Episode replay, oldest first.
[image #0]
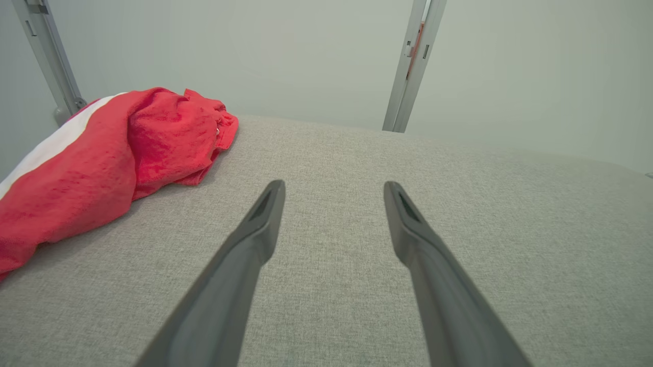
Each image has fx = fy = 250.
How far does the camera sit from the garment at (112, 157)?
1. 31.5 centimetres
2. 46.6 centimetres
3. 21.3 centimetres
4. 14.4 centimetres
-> 3. 21.3 centimetres
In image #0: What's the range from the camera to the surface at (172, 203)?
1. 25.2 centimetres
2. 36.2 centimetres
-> 1. 25.2 centimetres
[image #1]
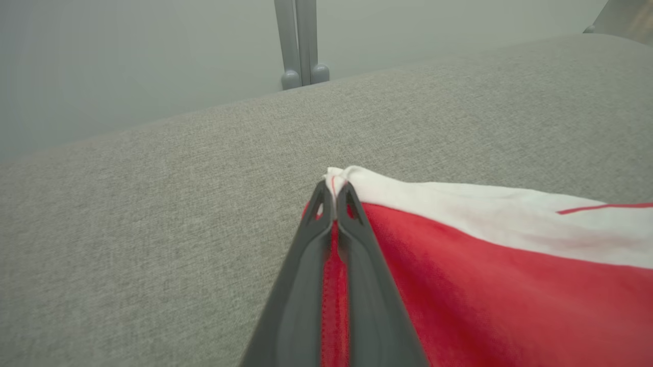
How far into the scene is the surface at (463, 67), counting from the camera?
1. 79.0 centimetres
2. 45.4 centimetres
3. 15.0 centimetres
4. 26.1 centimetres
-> 4. 26.1 centimetres
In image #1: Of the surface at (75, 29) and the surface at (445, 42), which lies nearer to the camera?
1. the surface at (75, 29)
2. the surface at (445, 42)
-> 1. the surface at (75, 29)
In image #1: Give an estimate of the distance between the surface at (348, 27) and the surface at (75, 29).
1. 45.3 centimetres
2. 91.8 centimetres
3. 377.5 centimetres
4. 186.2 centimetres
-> 1. 45.3 centimetres
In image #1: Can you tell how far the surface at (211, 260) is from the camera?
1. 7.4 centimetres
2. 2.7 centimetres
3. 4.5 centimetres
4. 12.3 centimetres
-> 4. 12.3 centimetres
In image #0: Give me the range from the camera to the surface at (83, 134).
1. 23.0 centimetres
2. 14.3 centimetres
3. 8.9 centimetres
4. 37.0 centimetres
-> 1. 23.0 centimetres
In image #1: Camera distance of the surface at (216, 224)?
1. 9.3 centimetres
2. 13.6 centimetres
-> 2. 13.6 centimetres
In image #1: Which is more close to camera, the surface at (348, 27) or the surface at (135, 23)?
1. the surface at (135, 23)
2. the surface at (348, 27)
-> 1. the surface at (135, 23)
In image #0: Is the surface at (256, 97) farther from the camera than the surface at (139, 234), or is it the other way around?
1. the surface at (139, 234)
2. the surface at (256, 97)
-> 2. the surface at (256, 97)
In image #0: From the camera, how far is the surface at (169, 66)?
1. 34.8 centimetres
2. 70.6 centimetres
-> 2. 70.6 centimetres
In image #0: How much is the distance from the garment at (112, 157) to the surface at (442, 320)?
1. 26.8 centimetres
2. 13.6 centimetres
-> 1. 26.8 centimetres
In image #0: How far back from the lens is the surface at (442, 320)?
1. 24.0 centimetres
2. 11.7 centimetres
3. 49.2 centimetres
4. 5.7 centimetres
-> 4. 5.7 centimetres
